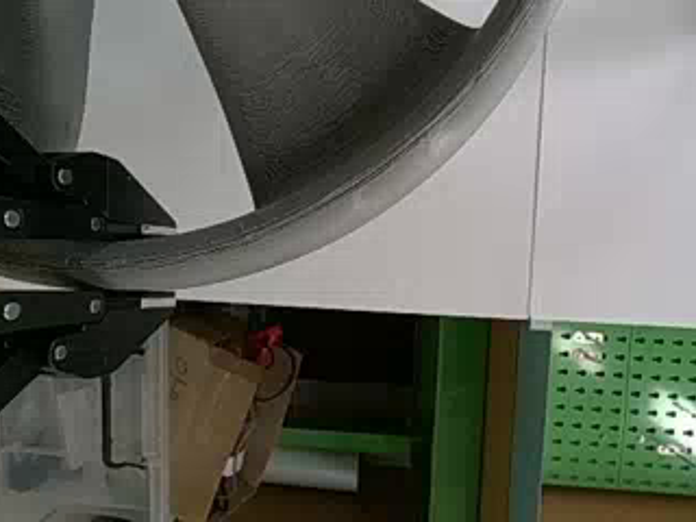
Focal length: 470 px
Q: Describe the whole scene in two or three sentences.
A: A black gripper at the left edge is closed around the rim of a large grey wheel-like object with broad spokes, in front of smooth white panels. Below are a cardboard box with something red in it, a clear plastic container and a green-framed shelf. A green perforated panel is at the lower right.
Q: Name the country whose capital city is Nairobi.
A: Kenya
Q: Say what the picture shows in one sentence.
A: The picture shows a black gripper holding the rim of a large grey spoked object, with white panels, a cardboard box and green shelving around it.
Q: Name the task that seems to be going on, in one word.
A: Grasping
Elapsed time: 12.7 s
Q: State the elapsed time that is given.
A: The elapsed time is 12.7 s.
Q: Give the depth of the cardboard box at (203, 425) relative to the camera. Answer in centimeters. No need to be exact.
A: 79
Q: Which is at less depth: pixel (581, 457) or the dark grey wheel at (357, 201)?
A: dark grey wheel at (357, 201)
